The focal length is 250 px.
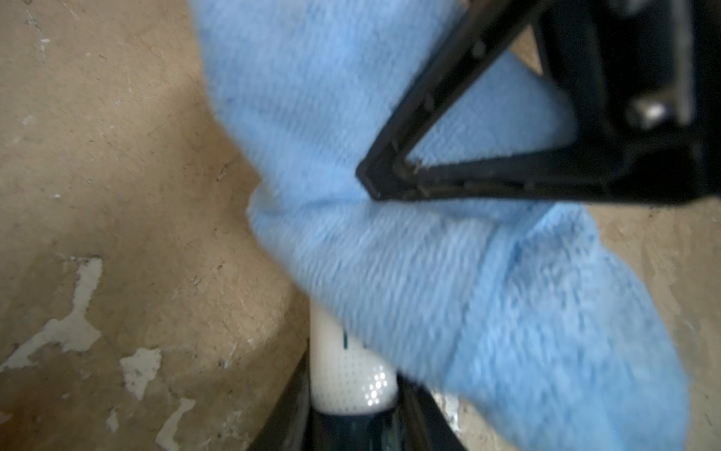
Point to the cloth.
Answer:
(391, 254)

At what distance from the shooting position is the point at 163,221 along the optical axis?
0.110 meters

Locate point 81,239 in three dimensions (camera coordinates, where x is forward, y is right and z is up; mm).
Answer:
(103, -113, -7)

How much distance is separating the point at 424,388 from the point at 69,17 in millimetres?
232

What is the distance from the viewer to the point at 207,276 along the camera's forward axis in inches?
4.16

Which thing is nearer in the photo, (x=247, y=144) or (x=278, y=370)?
(x=247, y=144)

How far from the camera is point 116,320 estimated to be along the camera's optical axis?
97mm

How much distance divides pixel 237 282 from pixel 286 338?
0.030m

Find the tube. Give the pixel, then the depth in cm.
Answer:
(346, 374), 7.1 cm

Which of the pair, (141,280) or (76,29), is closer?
(141,280)

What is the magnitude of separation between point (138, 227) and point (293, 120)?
0.295 feet

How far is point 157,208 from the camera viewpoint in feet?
0.363

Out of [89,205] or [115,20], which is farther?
[115,20]

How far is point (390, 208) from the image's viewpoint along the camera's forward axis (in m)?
0.080

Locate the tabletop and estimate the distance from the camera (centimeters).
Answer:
(117, 156), 11.5 centimeters

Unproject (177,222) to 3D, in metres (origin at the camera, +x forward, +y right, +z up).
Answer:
(0.110, -0.079, 0.000)

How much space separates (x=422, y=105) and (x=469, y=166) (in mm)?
23

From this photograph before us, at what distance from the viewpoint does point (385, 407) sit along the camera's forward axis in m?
0.070

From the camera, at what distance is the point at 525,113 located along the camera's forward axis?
0.066m

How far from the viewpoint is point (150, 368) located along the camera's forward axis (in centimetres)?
9.4
